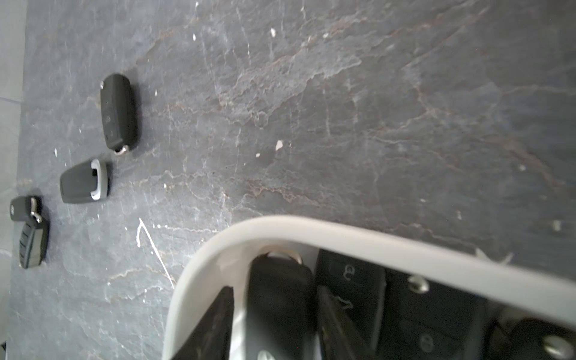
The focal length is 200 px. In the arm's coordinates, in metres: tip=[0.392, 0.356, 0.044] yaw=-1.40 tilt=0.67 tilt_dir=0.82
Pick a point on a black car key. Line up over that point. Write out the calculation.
Black car key: pixel (117, 99)
Spot straight below the gripper: (278, 295)
Error right in the image ≈ -0.164 m
Error up in the image ≈ 0.122 m
Image right, in the arm's axes = (cos(yaw), sin(yaw)) = (cos(-1.40), sin(-1.40)) = (0.170, -0.985)
Image up, in the arm's axes = (-sin(yaw), cos(yaw)) = (0.985, 0.170)
Move = error right × image right + error up × image up = -0.164 × (0.170, -0.985) + 0.122 × (0.985, 0.170) = (0.092, 0.182) m
New position = tip + move = (0.392, 0.356) + (0.092, 0.182) = (0.484, 0.538) m
Length of the move = √(0.092² + 0.182²) = 0.204 m
Already lined up (within 0.02 m)? 0.204 ≥ 0.02, so no
